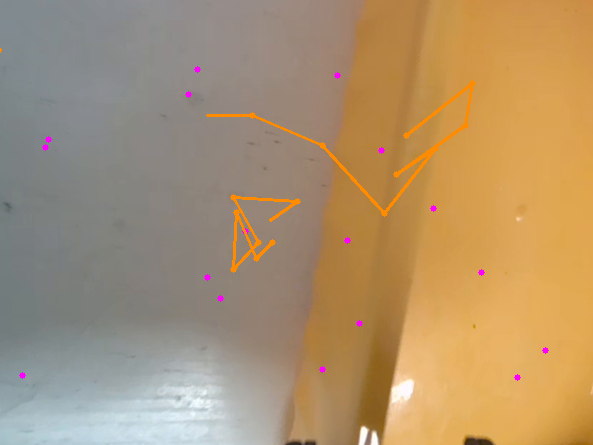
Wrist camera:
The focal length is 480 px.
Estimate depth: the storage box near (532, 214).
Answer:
15.2 centimeters
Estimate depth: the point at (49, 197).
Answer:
11.9 centimeters
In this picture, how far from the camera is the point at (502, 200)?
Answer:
14.8 centimeters
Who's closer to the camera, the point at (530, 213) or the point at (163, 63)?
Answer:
the point at (163, 63)
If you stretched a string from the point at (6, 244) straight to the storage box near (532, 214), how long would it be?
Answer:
14.5 centimeters
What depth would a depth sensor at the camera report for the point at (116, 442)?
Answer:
13.3 centimeters
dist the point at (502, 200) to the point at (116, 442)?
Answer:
12.5 centimeters
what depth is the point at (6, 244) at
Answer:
11.9 centimeters
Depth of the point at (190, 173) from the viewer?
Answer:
12.5 centimeters
